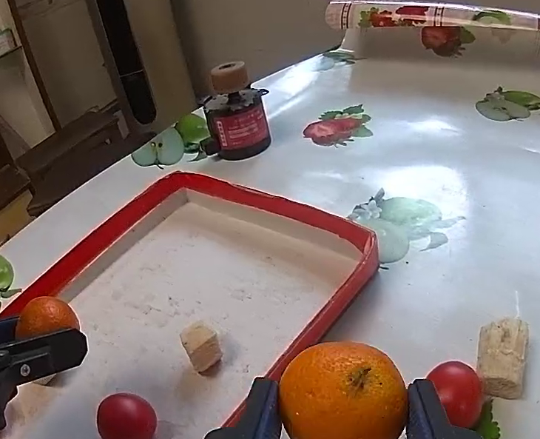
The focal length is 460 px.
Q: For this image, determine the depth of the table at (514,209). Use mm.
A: 303 mm
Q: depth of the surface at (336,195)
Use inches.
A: 14.2 in
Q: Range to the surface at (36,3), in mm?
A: 1776 mm
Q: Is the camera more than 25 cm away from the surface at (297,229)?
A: Yes
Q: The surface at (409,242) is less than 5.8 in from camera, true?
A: No
